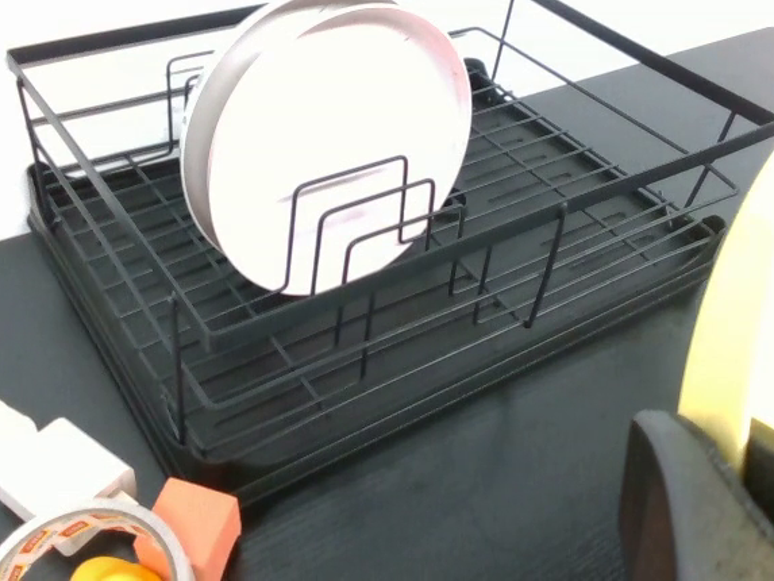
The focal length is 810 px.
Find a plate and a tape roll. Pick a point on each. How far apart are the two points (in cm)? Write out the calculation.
Plate: pixel (365, 88), depth ≈ 50.2 cm
Tape roll: pixel (45, 533), depth ≈ 36.5 cm
Offset in the image plane ≈ 26.8 cm
Depth offset = 50.2 - 36.5 = 13.7 cm
Distance = √(offset in the image plane² + depth offset²) = √(26.8² + 13.7²) = 30.1 cm
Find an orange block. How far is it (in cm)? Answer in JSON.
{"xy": [203, 516], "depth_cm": 38.4}
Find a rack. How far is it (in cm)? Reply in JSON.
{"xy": [254, 385], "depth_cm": 48.8}
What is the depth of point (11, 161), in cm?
58.3
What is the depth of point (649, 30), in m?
0.952
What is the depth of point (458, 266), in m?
0.593
